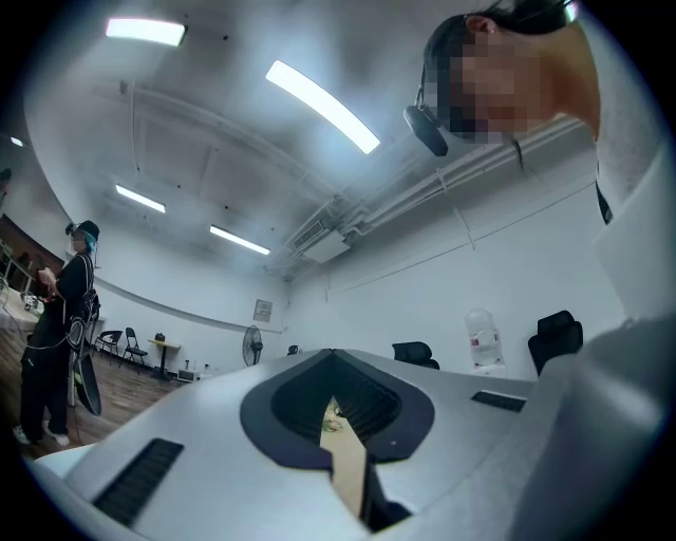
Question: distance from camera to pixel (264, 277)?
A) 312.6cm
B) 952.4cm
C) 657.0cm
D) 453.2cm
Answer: D

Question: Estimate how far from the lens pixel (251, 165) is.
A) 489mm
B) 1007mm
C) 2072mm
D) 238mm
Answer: C

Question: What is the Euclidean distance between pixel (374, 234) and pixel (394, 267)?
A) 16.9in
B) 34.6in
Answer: B

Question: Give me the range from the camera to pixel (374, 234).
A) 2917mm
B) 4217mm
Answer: A

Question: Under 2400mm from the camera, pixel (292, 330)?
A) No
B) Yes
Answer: A

